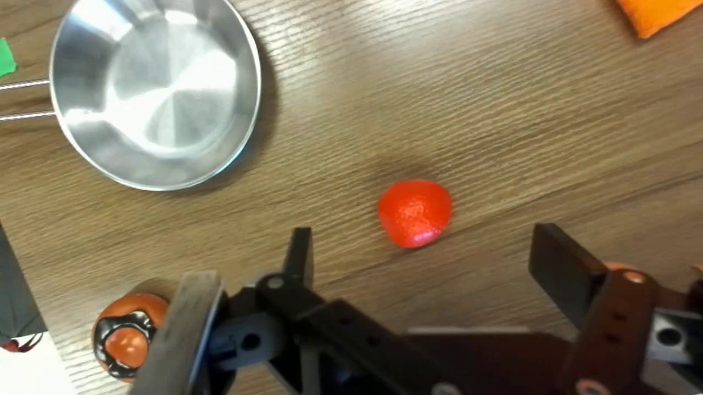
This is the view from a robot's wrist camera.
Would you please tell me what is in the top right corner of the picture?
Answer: It is a bright orange object with a pointed corner, only partly in view.
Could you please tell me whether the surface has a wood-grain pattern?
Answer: Yes, it does.
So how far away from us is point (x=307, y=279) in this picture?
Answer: Approximately 132 mm.
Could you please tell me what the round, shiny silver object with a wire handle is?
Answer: A metal pan
